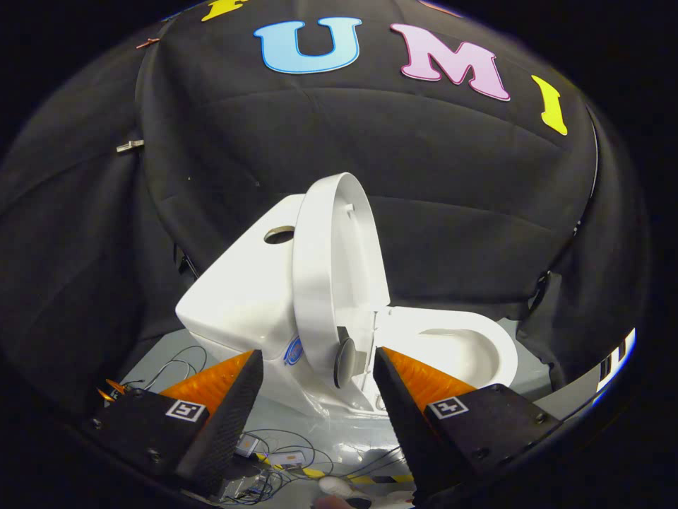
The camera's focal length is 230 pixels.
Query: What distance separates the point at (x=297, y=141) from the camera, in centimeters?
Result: 60.0 cm
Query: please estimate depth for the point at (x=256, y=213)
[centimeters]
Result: 77.4 cm
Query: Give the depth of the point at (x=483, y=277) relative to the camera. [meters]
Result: 0.843 m
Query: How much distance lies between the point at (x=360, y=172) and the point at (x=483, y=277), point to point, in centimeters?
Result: 69.7 cm
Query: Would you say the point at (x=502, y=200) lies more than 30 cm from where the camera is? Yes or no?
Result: Yes
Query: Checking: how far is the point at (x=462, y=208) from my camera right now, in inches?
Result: 26.6 in
